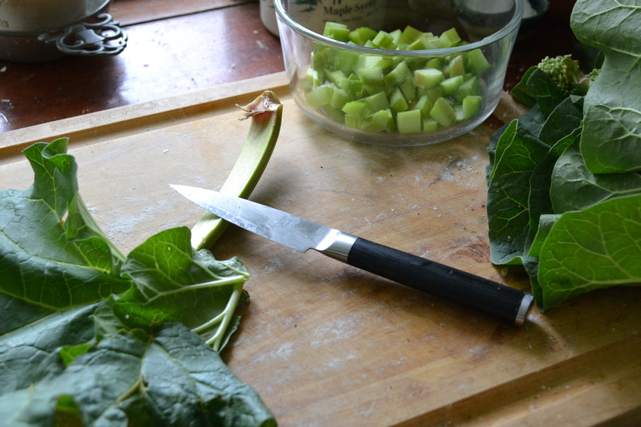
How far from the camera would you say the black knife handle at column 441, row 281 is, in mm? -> around 549 millimetres
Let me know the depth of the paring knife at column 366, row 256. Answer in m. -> around 0.562 metres
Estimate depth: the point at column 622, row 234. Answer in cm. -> around 50.6 centimetres
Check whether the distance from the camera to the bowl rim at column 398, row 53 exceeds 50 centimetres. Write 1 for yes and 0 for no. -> 1
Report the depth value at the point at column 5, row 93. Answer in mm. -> around 730 millimetres
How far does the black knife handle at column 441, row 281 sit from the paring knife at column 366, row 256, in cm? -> around 4.4 centimetres
